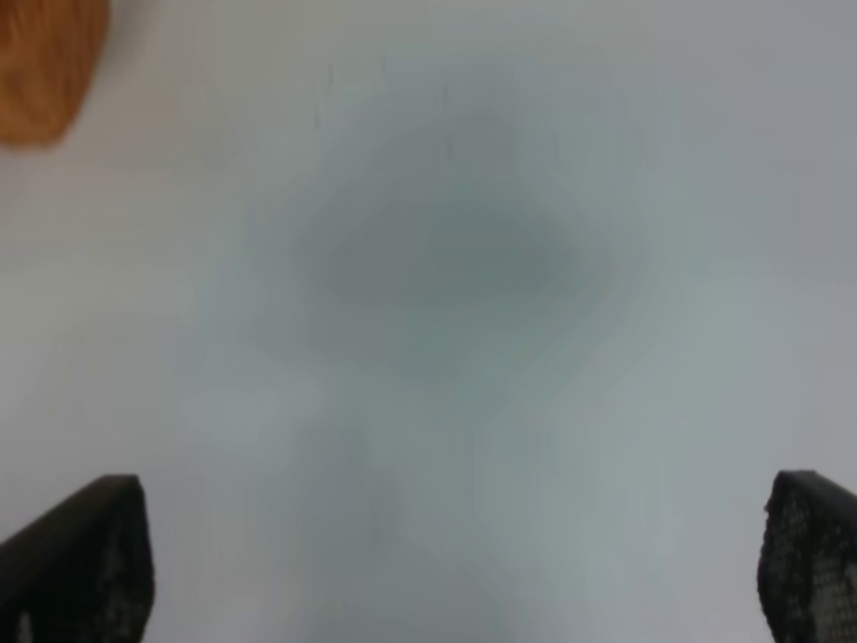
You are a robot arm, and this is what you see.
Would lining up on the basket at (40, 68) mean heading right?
No
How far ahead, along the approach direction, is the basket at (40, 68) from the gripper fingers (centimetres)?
32.1 centimetres
